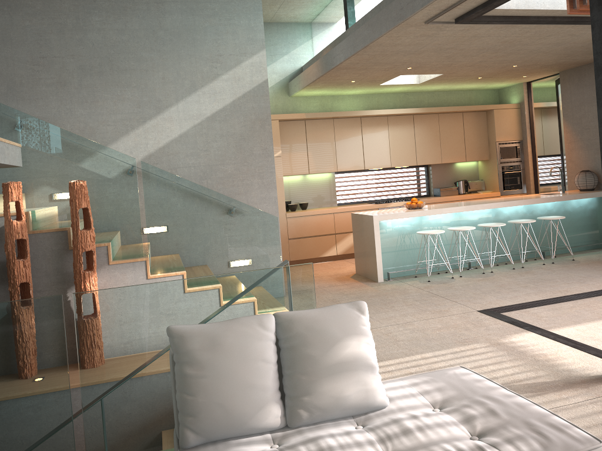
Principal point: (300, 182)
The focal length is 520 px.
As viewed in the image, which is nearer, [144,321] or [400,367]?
[144,321]

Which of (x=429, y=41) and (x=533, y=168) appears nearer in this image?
(x=429, y=41)

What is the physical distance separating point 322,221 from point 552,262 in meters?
3.57

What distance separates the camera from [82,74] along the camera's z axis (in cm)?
597

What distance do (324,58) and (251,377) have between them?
5.80 m

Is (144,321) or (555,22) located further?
(555,22)

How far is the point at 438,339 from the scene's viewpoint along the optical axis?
448 cm

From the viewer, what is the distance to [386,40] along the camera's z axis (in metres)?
5.84

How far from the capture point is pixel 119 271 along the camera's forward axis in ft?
15.5

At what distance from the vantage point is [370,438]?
2140 millimetres

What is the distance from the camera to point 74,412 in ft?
13.4

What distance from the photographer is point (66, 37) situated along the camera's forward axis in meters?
5.93

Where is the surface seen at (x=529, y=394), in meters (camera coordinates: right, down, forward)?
(1.45, 1.35, 3.30)

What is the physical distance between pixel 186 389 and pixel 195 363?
11 cm

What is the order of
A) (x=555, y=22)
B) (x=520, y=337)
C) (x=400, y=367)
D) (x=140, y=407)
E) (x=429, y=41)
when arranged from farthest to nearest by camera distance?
(x=429, y=41) > (x=555, y=22) > (x=520, y=337) > (x=400, y=367) > (x=140, y=407)

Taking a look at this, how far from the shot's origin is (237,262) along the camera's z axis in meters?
5.10

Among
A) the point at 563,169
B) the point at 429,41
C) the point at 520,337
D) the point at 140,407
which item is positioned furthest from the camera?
the point at 563,169

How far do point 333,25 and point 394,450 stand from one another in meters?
7.34

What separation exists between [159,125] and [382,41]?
2.78 m

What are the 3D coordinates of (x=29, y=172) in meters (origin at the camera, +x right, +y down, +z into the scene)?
(-2.41, -0.08, 4.61)

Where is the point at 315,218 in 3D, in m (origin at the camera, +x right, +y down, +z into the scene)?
(0.26, 0.63, 8.86)

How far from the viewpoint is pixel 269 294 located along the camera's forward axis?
3022 mm

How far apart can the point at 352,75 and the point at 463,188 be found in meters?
3.72
